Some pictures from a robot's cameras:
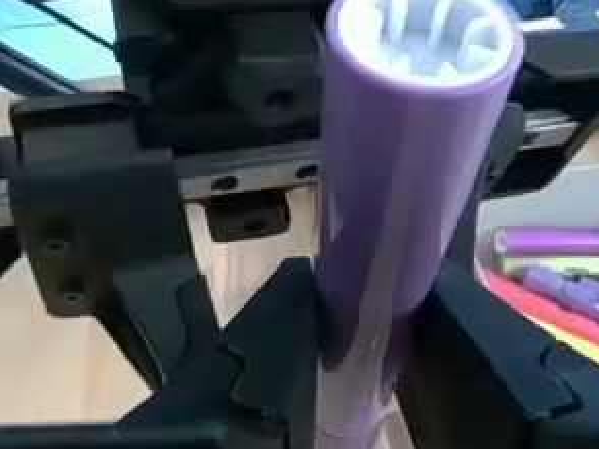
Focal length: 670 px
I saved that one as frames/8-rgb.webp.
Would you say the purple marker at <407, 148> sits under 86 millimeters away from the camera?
Yep
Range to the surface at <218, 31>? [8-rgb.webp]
Approximately 136 millimeters
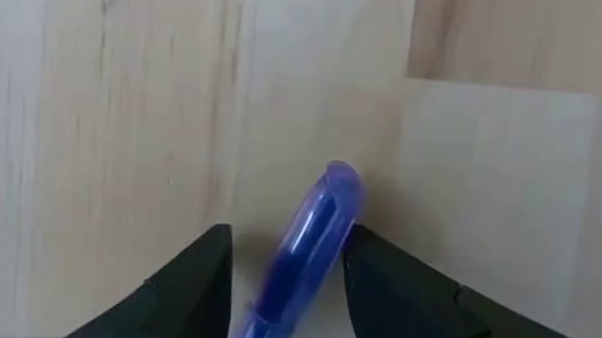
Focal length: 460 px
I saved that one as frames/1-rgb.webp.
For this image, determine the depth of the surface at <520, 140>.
Approximately 102 millimeters
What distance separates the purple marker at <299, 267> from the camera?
Approximately 96 millimeters
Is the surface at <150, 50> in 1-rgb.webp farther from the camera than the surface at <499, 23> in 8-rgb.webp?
Yep
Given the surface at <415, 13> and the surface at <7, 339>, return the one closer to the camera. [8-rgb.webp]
The surface at <415, 13>
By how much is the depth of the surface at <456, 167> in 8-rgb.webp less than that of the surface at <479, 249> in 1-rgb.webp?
38 millimeters
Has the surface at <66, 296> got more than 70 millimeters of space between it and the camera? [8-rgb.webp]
Yep
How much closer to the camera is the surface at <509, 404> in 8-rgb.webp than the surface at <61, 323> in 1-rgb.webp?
42 millimeters
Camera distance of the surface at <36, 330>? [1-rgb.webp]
Approximately 106 millimeters
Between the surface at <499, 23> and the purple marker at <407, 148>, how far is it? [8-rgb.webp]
Approximately 15 millimeters
